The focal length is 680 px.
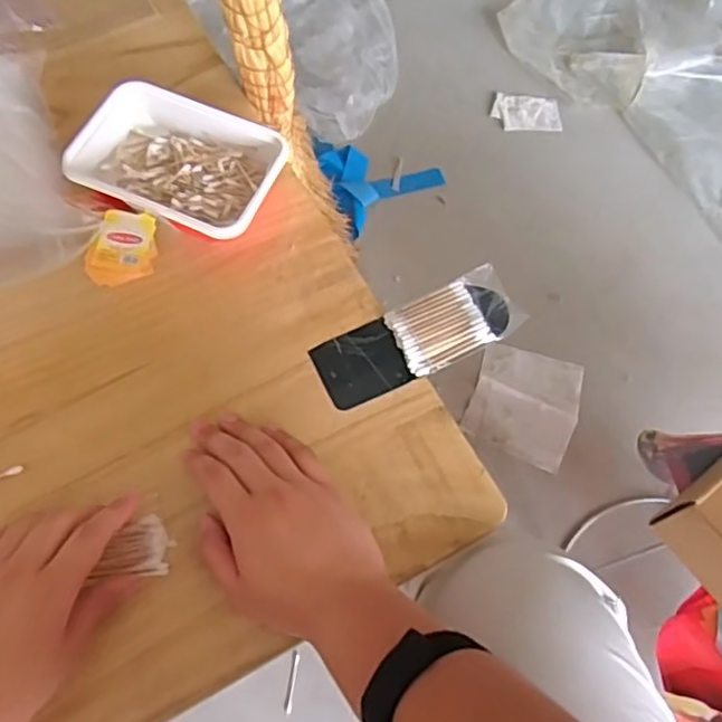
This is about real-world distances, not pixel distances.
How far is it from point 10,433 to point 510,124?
101.5cm

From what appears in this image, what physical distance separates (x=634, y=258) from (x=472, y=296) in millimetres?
664

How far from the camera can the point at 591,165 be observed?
3.865 feet

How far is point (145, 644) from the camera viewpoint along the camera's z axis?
0.44 metres

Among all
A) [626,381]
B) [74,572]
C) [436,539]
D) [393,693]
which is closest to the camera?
[393,693]

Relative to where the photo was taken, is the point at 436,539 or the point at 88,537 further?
the point at 436,539

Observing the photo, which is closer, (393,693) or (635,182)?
(393,693)

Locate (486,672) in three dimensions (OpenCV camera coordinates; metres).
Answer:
(0.058, 0.143, 0.312)

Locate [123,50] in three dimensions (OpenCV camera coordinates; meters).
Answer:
(-0.229, -0.299, 0.654)

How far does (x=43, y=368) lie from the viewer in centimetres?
52.4

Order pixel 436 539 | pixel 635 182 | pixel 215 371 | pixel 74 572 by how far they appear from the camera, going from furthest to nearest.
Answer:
pixel 635 182 → pixel 215 371 → pixel 436 539 → pixel 74 572

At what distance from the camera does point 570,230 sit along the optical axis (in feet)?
3.72

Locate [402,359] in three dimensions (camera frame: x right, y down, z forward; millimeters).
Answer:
(33, -1, 532)

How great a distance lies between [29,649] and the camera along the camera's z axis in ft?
1.26

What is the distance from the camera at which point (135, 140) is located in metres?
0.61

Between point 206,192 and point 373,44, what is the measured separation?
2.835ft

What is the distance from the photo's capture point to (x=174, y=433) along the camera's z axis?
1.679 ft

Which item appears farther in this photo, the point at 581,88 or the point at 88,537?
the point at 581,88

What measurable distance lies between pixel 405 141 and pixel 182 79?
0.63 m

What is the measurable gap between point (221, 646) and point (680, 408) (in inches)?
30.93

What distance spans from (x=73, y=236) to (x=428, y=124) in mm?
823

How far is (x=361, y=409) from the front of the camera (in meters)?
0.52

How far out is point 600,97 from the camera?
1213mm
